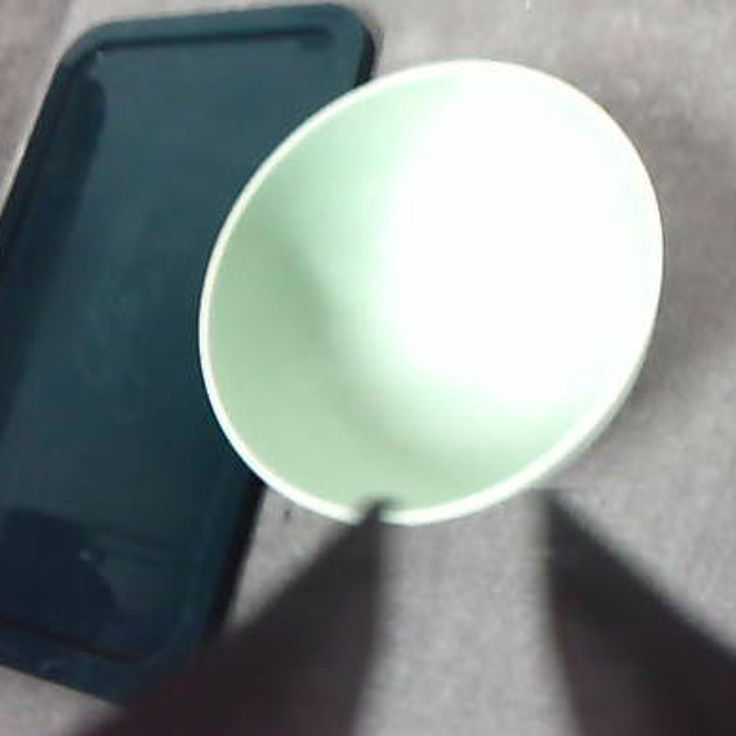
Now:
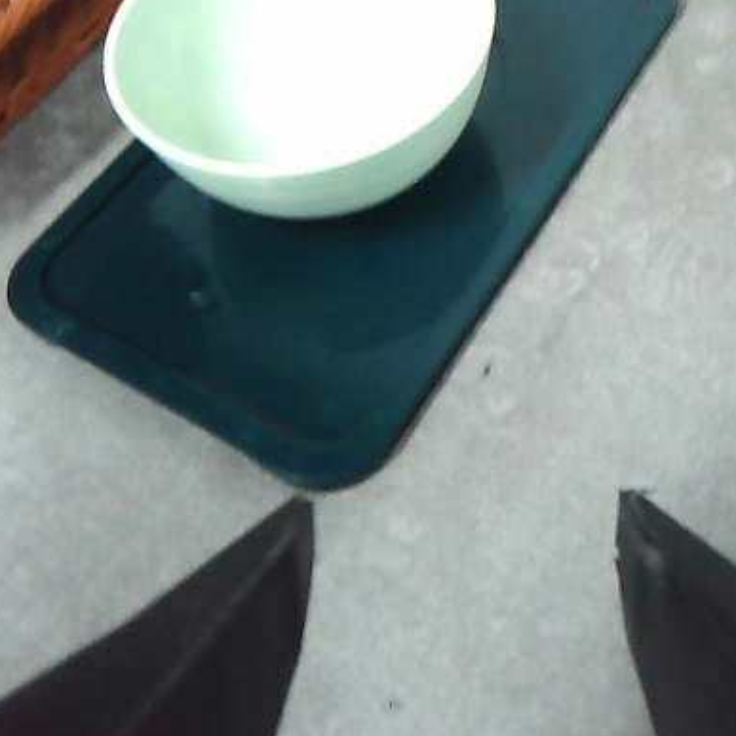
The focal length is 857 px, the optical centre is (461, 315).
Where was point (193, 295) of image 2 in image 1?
[13, 541]
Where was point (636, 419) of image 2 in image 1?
hidden
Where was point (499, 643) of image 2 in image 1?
out of view
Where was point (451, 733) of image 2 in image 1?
out of view
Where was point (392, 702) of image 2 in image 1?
out of view
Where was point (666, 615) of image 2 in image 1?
on the gripper
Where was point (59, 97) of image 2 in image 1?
out of view
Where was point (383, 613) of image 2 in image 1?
out of view
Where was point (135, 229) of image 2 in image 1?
out of view
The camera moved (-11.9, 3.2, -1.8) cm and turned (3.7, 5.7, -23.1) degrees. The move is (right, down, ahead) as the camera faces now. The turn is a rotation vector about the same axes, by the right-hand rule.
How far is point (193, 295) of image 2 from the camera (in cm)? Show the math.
Match in image 1: (13, 541)
Lens distortion: small
Without the rotation = (13, 541) rotated by (-3.7, -5.7, 23.1) degrees = (-177, 388)
Parallax in x = -177 - 193 = -370 px
Pixels from centre = -177 - 461 = -638 px
Depth = (focal length · move right - pixels from centre · move ahead) / parallax = (857 · (-11.9) - (-638) · (-1.8)) / (-370) = (-10198.3 - 1148.4) / (-370) = -11346.7 / (-370) = 30.7 cm
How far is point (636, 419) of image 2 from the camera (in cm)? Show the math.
Match in image 1: hidden, so can't triangulate
Depth by eye ≈ 28.0 cm
